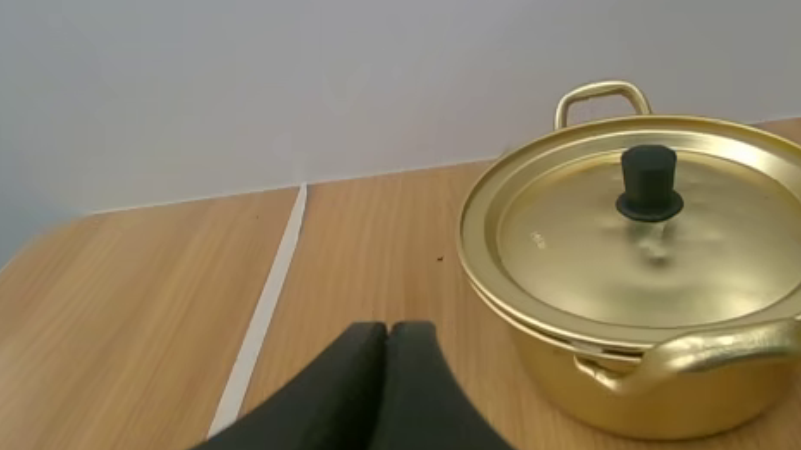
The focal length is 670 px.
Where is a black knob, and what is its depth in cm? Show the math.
Location: (650, 199)
Edges: (650, 145), (650, 221)
Size in pixels = 221 - 145 = 76 px
Physical size ≈ 3.2 cm
Depth = focal length * physical size / size in pixels = 670 * 3.2 / 76 = 28.2 cm
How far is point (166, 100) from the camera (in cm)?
48.7
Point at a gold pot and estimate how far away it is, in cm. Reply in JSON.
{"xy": [665, 259], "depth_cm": 26.3}
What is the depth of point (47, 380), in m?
0.37
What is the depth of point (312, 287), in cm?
40.9
